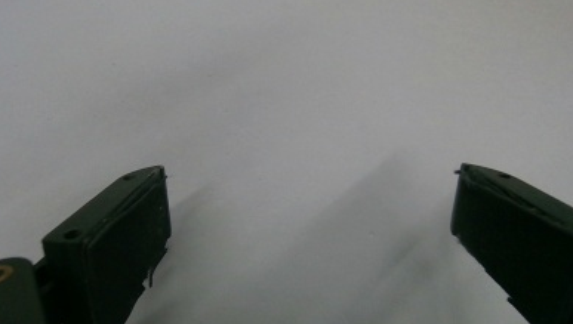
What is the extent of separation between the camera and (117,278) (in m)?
0.064

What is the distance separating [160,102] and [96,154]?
31 millimetres

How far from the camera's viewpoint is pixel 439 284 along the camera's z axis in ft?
0.355

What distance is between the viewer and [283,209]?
115 mm

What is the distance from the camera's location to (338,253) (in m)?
0.110

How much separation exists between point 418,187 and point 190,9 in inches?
5.10

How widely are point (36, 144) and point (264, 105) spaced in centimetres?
8.8

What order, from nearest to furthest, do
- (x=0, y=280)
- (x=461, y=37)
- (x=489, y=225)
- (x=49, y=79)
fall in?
(x=0, y=280) < (x=489, y=225) < (x=49, y=79) < (x=461, y=37)

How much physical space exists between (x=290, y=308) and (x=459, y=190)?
61 millimetres

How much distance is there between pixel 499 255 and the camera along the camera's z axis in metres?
0.076

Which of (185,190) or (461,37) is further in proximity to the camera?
(461,37)

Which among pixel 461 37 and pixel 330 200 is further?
pixel 461 37

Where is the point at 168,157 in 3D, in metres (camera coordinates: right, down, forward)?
(-0.045, -0.002, 0.120)

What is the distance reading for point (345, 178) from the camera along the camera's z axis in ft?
0.399

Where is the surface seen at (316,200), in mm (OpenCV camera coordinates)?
(11, 14, 117)

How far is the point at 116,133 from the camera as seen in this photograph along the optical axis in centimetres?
12.2

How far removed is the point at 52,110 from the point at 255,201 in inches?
3.53

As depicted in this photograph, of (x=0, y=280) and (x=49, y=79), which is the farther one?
(x=49, y=79)

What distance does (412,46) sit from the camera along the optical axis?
0.152 m

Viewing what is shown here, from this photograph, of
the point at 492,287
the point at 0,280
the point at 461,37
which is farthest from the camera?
the point at 461,37

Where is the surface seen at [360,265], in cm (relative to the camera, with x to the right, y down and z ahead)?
(2.5, 3.5, 10.9)

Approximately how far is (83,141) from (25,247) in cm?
4.1

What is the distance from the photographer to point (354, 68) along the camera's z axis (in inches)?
5.66
